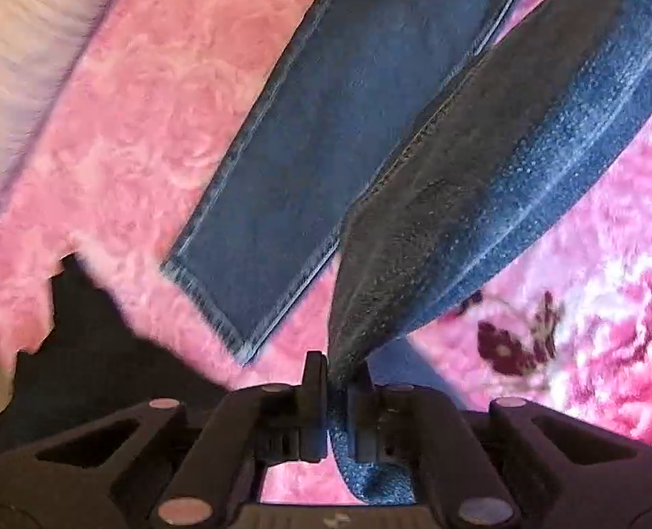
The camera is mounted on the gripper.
[request] For my depth test, please say which of pixel x=231, y=324 and pixel x=16, y=337 is the farther object. Return JSON.
[reply] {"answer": "pixel x=16, y=337"}
[request] distance camera pixel x=274, y=267
I need it in inches. Return JSON.
[reply] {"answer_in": 17.9}
[request] distance from pixel x=284, y=157 to pixel x=16, y=337 in inches? Return JSON.
[reply] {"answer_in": 20.2}
[request] From this vantage point, how far off is pixel x=49, y=6 in inches? Return JSON.
[reply] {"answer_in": 23.1}
[request] What's the camera's distance to pixel x=284, y=157 in inches? Return JSON.
[reply] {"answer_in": 18.0}
[request] Pixel x=192, y=289 or pixel x=630, y=187: which one is nearer the camera? Return JSON.
[reply] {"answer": "pixel x=630, y=187"}
[request] How far from pixel x=49, y=6 is pixel x=630, y=187 in inches? Return JSON.
[reply] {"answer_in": 29.3}
